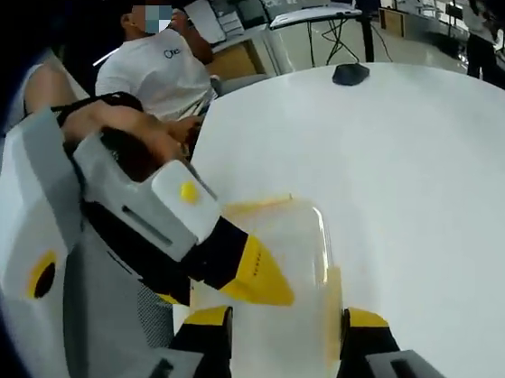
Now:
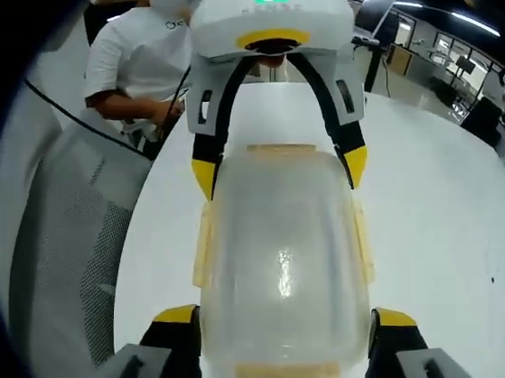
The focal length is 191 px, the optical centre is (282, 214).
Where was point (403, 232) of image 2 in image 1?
[432, 192]
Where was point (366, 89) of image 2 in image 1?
[368, 60]
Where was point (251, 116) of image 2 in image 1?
[266, 114]
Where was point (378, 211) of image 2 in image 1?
[404, 176]
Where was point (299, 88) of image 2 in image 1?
[304, 77]
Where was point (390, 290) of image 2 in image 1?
[429, 252]
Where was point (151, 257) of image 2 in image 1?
hidden
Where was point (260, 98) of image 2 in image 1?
[270, 95]
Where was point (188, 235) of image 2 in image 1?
hidden
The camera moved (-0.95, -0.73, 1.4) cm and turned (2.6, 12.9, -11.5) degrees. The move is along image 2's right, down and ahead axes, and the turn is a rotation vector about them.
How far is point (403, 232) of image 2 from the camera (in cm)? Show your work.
Match in image 1: (432, 192)
Lens distortion: too large to triangulate
Estimated depth ≈ 20.6 cm
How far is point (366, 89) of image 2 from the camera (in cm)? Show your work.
Match in image 1: (368, 60)
Lens distortion: too large to triangulate
Estimated depth ≈ 58.8 cm
